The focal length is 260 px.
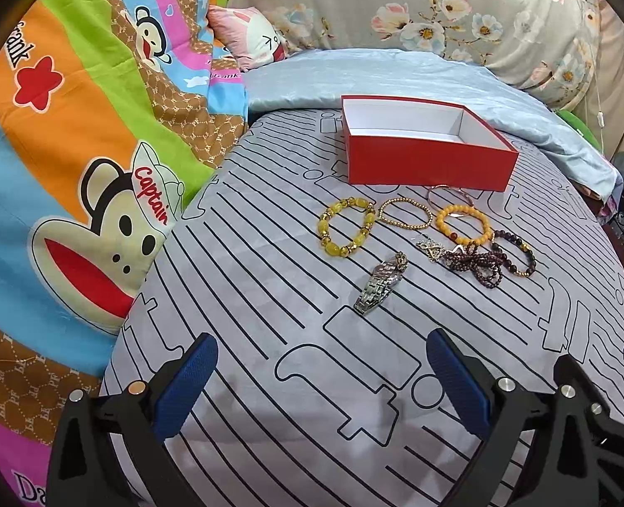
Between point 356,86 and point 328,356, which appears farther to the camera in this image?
point 356,86

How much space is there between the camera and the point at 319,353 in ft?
0.58

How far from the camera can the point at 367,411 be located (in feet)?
0.47

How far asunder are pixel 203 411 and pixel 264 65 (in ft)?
3.68

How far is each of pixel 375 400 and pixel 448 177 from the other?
264 mm

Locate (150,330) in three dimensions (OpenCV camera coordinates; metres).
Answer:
(-0.149, 0.070, 0.193)

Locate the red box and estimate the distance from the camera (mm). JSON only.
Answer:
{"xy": [427, 164], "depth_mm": 265}

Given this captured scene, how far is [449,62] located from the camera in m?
0.83

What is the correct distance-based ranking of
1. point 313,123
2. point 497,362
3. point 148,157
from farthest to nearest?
point 313,123 → point 148,157 → point 497,362

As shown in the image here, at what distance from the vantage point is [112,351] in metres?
0.19

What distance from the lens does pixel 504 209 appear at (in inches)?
10.11

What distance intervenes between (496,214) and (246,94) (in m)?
0.56

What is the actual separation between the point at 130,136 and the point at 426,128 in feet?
1.52

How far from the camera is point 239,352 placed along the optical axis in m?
0.18

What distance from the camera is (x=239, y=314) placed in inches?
7.99

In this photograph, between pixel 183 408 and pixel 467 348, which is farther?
pixel 467 348

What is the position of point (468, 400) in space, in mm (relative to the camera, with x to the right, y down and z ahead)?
(53, 50, 64)

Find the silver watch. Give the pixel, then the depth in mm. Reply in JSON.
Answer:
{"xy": [381, 283], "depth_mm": 201}

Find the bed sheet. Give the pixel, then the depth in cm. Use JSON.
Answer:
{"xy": [244, 277], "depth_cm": 22.6}

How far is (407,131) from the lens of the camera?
0.40 meters
